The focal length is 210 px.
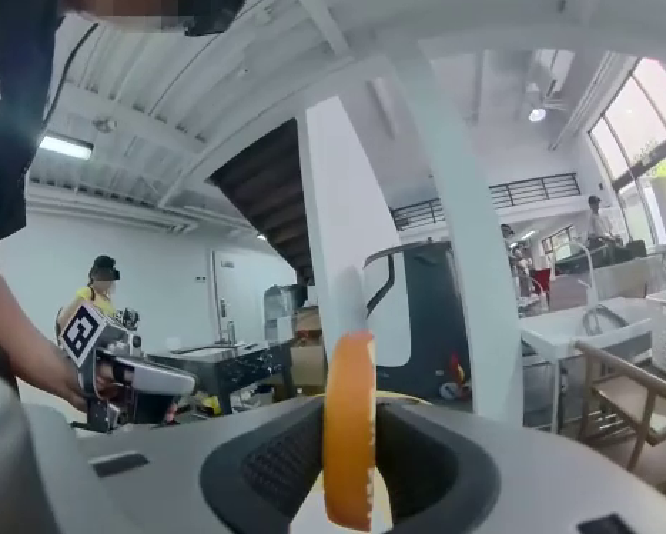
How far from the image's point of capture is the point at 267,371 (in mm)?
1009

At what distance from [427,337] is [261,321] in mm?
3729

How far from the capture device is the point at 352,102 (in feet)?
15.20

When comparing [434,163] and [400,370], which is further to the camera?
[400,370]

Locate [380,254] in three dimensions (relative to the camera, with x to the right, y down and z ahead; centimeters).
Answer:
(32.4, -8.7, 147.4)

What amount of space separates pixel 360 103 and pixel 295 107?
4113mm

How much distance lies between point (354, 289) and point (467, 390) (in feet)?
3.50

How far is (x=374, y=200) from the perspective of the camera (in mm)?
3209

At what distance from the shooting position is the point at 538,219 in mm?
4787

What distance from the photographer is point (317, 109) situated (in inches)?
74.55

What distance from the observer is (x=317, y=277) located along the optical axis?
4.582ft

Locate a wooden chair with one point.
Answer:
(663, 414)

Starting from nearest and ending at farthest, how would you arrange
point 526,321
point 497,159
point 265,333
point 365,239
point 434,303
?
point 526,321, point 434,303, point 365,239, point 265,333, point 497,159

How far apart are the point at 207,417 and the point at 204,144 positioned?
8.360 feet

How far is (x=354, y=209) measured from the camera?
85.68 inches

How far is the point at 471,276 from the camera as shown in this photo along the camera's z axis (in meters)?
0.77

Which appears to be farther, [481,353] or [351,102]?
[351,102]

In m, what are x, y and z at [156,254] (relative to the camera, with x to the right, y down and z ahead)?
(-2.695, -0.249, 2.847)
